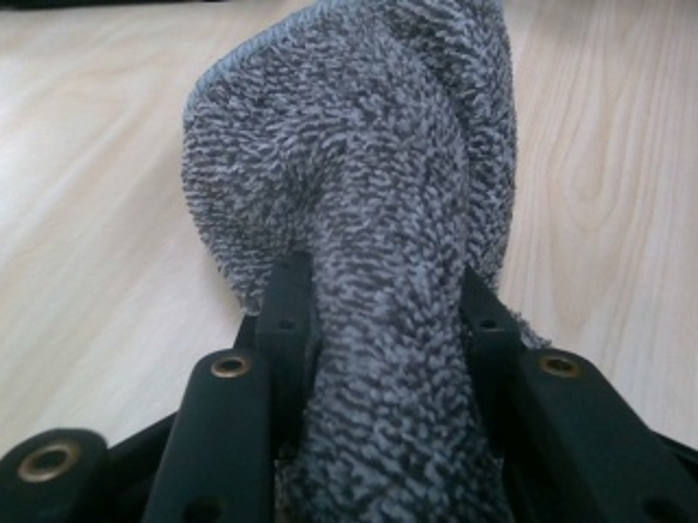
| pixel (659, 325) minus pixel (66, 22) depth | -3.1 cm |
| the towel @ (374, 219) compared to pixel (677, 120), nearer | the towel @ (374, 219) |
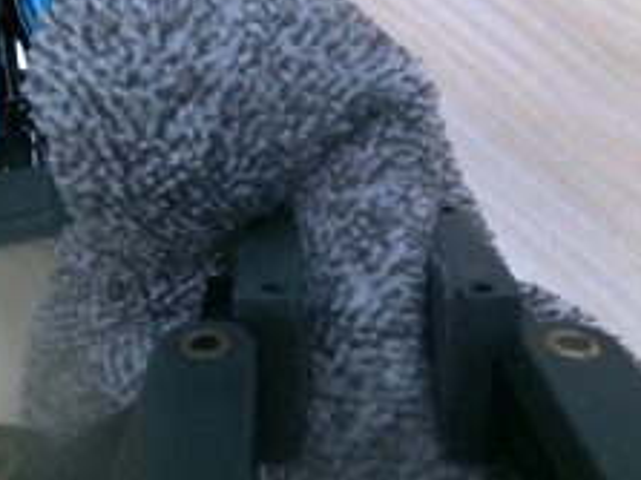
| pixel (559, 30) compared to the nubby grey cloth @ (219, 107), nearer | the nubby grey cloth @ (219, 107) |
